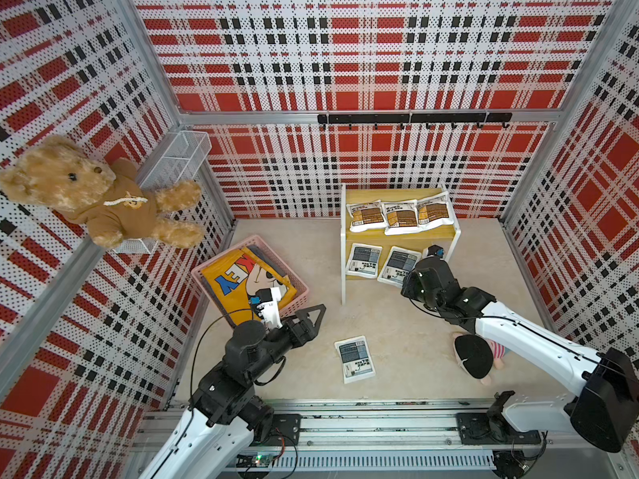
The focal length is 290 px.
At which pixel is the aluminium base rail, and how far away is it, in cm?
(454, 434), 74.7 cm
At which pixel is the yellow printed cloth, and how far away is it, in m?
(232, 280), 0.953 m
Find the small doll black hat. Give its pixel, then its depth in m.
(475, 357), 0.778 m
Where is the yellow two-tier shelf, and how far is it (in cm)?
(385, 229), 73.0 cm
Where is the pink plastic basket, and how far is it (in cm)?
(255, 243), 108.9 cm
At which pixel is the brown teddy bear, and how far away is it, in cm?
(113, 201), 55.6 cm
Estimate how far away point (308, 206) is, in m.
1.260
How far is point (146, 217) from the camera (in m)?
0.599
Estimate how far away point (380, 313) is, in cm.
97.4
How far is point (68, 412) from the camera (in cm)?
57.0
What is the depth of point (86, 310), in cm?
61.2
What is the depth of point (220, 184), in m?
1.143
